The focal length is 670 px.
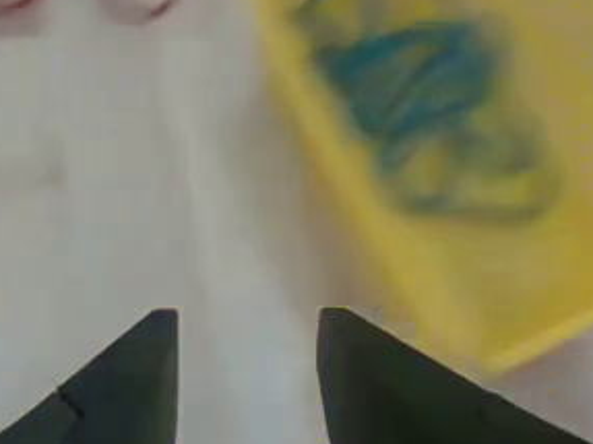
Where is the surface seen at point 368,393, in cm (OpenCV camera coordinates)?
(0.9, 2.2, 8.7)

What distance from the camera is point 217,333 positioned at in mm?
231

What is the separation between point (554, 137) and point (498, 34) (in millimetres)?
46

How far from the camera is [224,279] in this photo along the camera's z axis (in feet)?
0.79

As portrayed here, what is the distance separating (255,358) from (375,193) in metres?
0.07

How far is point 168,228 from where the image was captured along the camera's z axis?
24.4 centimetres

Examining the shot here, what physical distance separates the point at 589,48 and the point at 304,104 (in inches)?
4.28

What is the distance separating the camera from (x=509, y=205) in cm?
26.4

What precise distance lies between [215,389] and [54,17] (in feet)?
0.56

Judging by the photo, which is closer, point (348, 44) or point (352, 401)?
point (352, 401)

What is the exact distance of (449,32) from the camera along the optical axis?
0.924 feet

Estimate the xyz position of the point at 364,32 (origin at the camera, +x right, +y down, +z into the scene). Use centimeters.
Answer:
(2.5, -7.4, 26.8)

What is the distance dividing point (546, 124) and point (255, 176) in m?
0.11

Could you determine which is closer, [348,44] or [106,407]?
[106,407]

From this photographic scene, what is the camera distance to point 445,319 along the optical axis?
0.19 metres

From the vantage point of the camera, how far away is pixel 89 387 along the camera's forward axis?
7.4 centimetres

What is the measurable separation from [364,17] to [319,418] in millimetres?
149

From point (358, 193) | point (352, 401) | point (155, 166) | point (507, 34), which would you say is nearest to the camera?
point (352, 401)

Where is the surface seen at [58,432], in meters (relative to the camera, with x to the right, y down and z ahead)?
(-0.023, 0.021, 0.063)

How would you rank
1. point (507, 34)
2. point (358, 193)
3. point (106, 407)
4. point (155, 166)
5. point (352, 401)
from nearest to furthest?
point (106, 407) < point (352, 401) < point (358, 193) < point (155, 166) < point (507, 34)

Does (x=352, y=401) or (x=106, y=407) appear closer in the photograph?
(x=106, y=407)

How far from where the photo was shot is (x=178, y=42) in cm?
27.7

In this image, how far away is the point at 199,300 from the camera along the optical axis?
0.771ft
